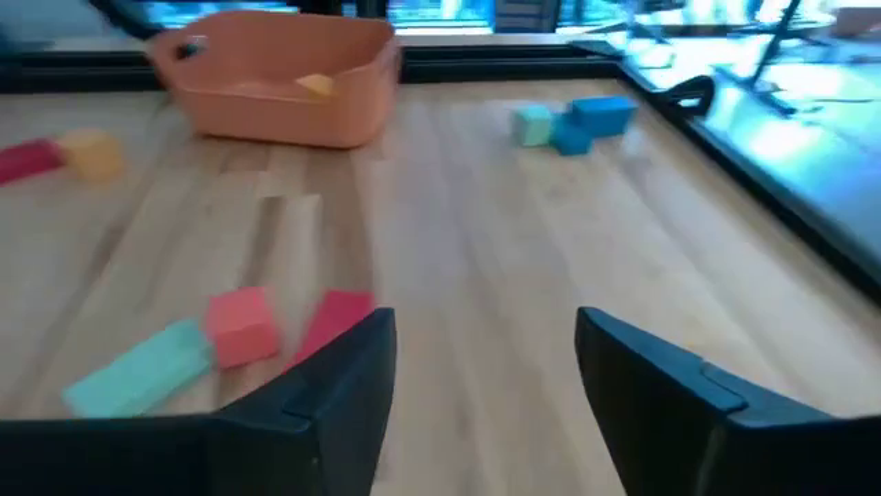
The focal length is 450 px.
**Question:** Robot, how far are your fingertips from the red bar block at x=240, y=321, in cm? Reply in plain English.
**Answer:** My estimate: 16.9cm.

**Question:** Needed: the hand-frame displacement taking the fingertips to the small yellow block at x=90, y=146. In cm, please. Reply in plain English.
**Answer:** 29.6cm left, 0.9cm up and 26.1cm forward in the gripper frame.

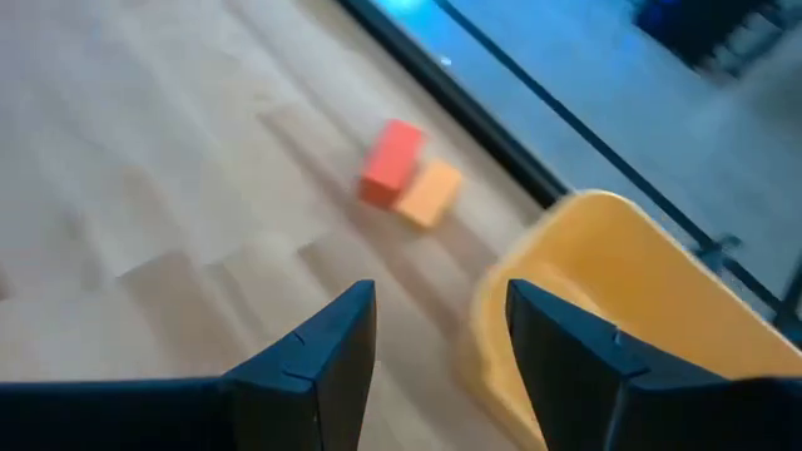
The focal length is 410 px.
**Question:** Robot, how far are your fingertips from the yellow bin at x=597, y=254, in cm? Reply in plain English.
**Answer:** My estimate: 20.8cm.

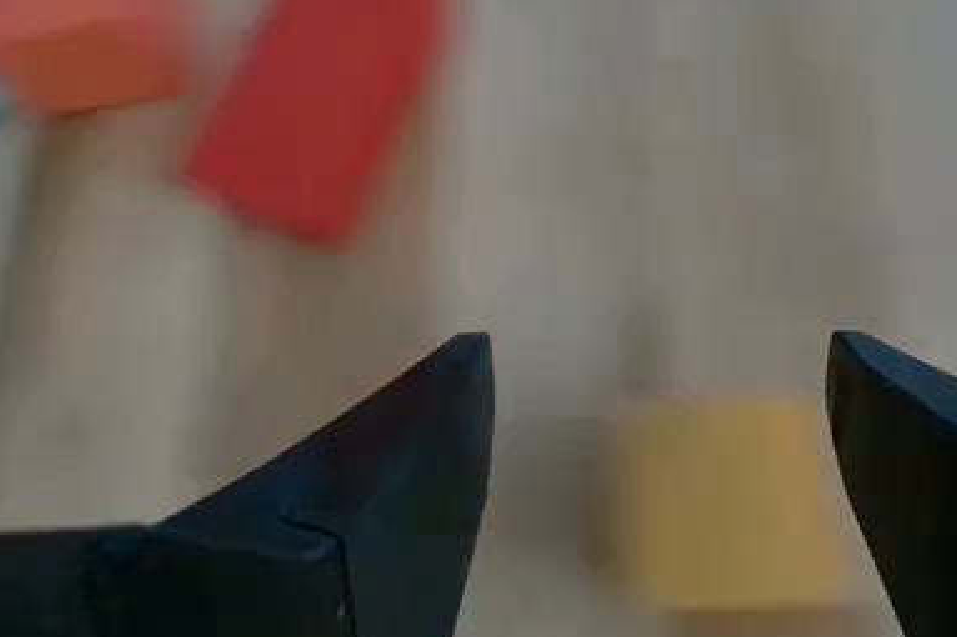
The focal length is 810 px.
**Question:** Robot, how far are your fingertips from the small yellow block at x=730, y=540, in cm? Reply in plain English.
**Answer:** My estimate: 5.0cm.

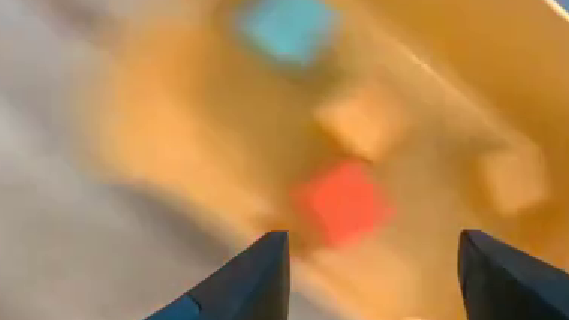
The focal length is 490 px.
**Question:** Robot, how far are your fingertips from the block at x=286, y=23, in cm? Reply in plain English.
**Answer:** My estimate: 14.6cm.

